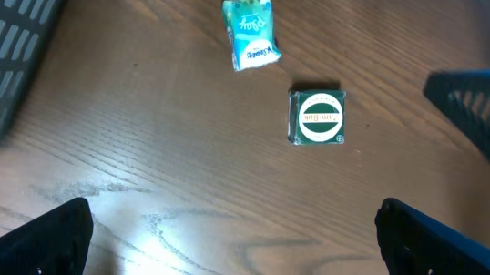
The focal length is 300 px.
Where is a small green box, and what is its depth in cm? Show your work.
Position in the image: (317, 106)
Opposite edges: (289, 116), (345, 117)
Apparent span = sqrt((345 - 289)^2 + (117 - 116)^2) = 56 px
Physical span: about 6.7 cm
Distance = focal length * physical span / apparent span = 300 * 6.7 / 56 = 35.9 cm
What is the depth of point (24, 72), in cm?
27.0
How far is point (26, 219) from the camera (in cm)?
31.9
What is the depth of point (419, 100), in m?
0.40
